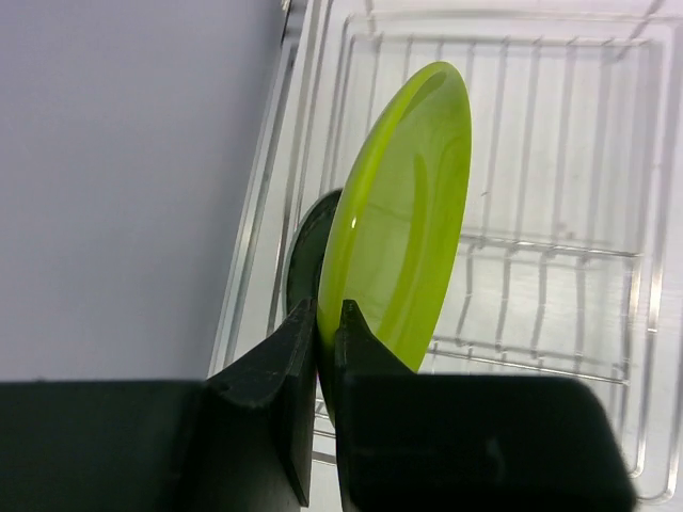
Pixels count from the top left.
* **camera proximity the point at (x=565, y=96) vs the point at (x=449, y=142):** The point at (x=449, y=142)
* **the point at (x=107, y=195) z-depth:** 29.7 cm
* **farthest of the point at (x=24, y=192) and the point at (x=299, y=431):** The point at (x=24, y=192)
